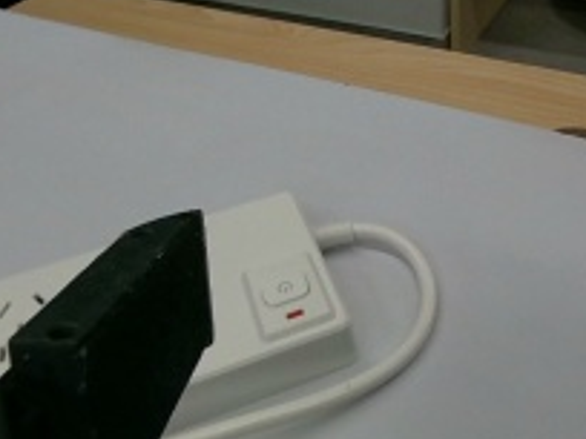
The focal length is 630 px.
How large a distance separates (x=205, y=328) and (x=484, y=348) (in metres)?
0.17

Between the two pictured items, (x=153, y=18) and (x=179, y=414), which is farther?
(x=153, y=18)

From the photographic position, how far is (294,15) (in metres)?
1.66

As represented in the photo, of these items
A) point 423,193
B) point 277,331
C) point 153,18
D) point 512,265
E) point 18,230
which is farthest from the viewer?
point 153,18

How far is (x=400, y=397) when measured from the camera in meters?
0.23

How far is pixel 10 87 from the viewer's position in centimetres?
47.1

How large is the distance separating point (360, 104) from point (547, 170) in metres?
0.12

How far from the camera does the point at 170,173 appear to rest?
0.36 metres

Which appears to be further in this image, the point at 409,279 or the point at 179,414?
the point at 409,279

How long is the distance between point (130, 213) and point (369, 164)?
0.422 feet

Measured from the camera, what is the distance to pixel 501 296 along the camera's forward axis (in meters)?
0.26

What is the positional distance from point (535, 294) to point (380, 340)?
0.07 metres

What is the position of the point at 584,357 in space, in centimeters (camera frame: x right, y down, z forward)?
(11.3, 5.4, 23.1)

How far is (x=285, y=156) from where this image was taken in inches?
14.09

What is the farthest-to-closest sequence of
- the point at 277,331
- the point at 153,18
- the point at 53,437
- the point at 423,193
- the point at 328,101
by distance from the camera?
the point at 153,18, the point at 328,101, the point at 423,193, the point at 277,331, the point at 53,437

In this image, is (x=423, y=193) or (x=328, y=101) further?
(x=328, y=101)

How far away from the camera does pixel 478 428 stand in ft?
0.72

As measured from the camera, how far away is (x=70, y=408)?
6.9 centimetres

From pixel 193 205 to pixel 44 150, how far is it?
0.12 metres

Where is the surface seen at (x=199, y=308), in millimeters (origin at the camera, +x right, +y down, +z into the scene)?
(-14, 13, 99)

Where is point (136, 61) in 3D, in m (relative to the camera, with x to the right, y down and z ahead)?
(-0.111, -0.115, 0.470)

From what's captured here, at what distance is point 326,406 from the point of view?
0.23 meters

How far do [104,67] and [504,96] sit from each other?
28.5 cm
